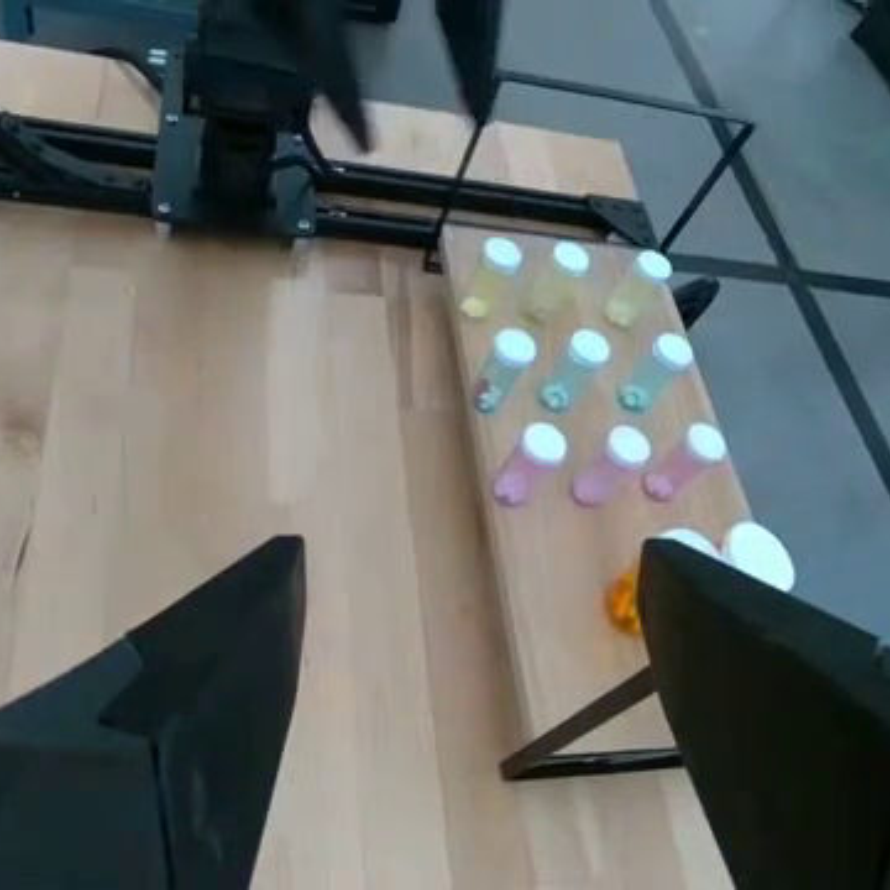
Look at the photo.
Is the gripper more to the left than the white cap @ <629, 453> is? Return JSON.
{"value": true}
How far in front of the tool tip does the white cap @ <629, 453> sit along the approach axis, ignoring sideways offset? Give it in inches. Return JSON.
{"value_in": 13.9}
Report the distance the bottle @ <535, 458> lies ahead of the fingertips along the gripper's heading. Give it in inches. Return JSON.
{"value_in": 13.4}
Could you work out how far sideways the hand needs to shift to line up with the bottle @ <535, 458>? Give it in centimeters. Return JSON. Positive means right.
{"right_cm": 7.1}
